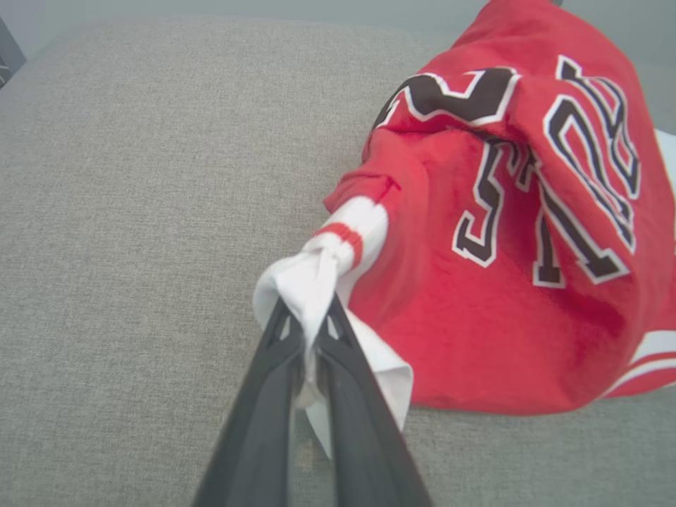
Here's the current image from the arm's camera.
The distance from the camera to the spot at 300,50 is 30.9 centimeters.
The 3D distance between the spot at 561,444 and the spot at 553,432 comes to 0.6 centimeters.
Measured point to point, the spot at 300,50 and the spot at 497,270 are 26.5 centimeters apart.
